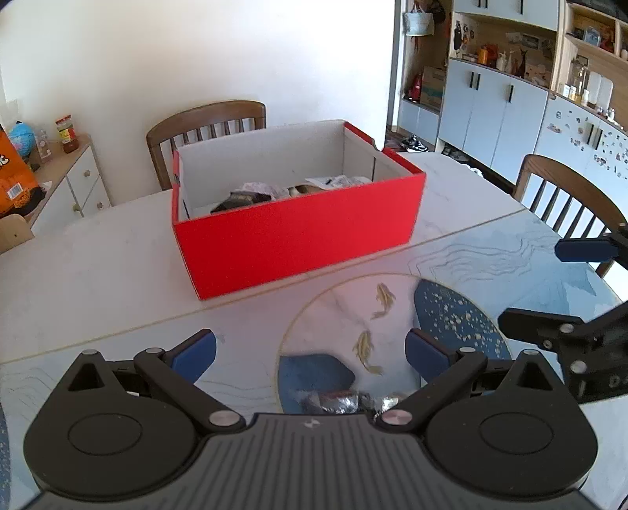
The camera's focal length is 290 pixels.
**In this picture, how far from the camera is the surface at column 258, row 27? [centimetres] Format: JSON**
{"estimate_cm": 80.9}

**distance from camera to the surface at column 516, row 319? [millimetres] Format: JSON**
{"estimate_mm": 126}

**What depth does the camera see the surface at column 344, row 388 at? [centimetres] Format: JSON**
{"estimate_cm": 24.4}

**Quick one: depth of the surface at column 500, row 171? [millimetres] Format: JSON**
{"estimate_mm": 1885}

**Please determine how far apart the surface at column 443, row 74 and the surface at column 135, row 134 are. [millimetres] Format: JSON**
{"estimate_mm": 2458}

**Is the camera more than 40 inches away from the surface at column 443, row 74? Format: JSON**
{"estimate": true}

